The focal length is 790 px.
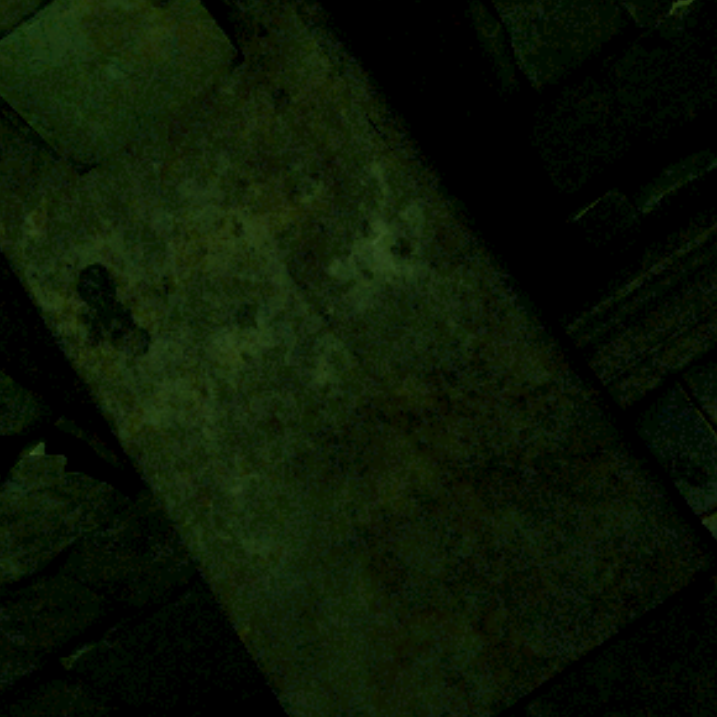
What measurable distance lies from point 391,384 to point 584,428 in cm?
42

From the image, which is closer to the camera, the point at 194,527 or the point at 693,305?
the point at 194,527

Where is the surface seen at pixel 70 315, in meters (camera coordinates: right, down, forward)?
(-0.65, -0.11, 1.83)

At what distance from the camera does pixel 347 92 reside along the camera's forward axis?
1.71m

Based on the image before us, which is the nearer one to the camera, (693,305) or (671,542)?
(671,542)

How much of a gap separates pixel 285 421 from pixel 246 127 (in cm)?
66

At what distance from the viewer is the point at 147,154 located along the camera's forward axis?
5.83 feet

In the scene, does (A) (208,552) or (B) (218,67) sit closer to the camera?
(B) (218,67)

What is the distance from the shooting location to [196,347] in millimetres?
1801

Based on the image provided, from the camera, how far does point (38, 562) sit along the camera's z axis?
2.78 metres

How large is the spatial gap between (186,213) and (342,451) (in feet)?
2.07

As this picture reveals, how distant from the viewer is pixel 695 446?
253cm

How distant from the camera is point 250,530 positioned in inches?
71.6

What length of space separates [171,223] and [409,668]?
42.7 inches

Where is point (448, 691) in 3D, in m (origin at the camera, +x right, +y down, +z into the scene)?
(0.19, 0.67, 1.79)

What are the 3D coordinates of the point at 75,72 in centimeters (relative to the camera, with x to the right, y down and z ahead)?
(-61, -62, 165)

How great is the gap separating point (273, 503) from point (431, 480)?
35 cm

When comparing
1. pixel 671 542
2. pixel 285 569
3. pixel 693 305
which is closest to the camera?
pixel 671 542

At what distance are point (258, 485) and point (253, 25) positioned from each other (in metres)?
1.03

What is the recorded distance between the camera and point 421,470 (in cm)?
176

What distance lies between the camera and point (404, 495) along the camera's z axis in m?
1.77

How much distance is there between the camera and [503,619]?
69.4 inches

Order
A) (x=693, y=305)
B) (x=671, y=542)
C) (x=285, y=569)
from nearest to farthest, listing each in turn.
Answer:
(x=671, y=542), (x=285, y=569), (x=693, y=305)
